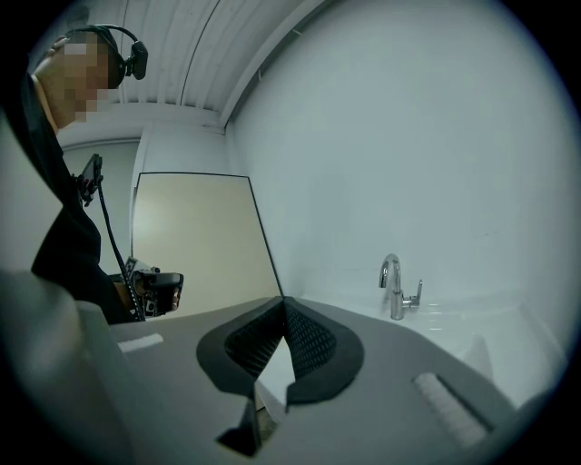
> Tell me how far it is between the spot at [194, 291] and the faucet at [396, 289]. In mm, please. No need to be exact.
988mm
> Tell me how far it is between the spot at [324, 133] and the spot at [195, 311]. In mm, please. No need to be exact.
1211mm
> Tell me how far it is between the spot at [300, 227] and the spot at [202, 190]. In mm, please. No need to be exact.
790mm
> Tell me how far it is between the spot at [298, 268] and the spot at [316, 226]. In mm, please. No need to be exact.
307mm
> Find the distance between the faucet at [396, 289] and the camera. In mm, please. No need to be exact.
394mm
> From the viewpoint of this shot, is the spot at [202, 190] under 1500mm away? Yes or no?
Yes
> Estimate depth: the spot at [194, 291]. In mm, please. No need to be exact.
682mm
